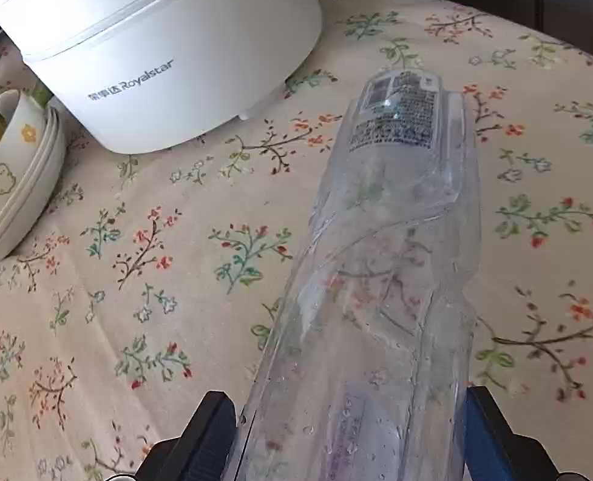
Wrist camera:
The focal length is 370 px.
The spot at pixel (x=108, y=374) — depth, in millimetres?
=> 244
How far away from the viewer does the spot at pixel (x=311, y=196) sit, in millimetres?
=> 255
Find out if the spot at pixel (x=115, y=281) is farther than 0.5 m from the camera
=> No.
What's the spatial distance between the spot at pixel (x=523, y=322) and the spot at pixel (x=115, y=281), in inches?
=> 10.0
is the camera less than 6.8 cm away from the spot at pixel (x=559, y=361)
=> No.
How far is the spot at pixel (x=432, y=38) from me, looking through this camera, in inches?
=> 11.8
